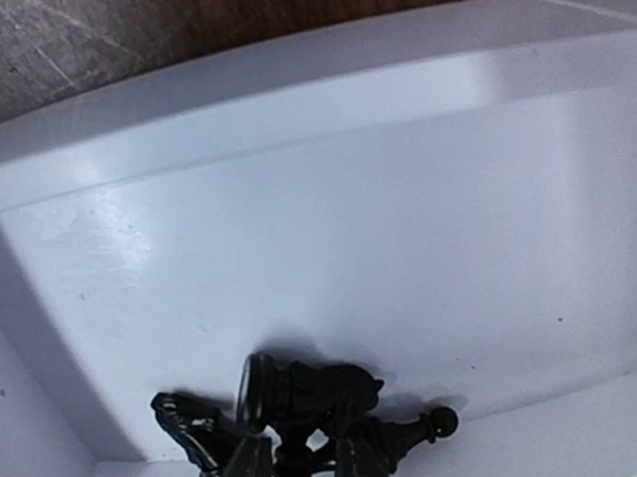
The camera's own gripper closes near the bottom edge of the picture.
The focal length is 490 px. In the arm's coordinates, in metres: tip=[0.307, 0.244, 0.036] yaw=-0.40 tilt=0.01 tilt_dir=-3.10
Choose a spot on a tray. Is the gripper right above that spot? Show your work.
Tray: at (261, 221)
Spot straight below the gripper: (303, 456)
Gap right in the image ≈ -0.007 m
Gap up in the image ≈ 0.047 m
Image right, in the arm's axes = (cos(yaw), sin(yaw)) = (cos(-0.40), sin(-0.40)) = (0.921, -0.389)
Image up, in the arm's axes = (-sin(yaw), cos(yaw)) = (0.389, 0.921)
Move = gap right × image right + gap up × image up = -0.007 × (0.921, -0.389) + 0.047 × (0.389, 0.921) = (0.012, 0.046) m
Goal = tip + move = (0.307, 0.244) + (0.012, 0.046) = (0.319, 0.290) m
Length of the move = √(0.012² + 0.046²) = 0.048 m
Lined up (within 0.02 m)? 0.048 ≥ 0.02, so no
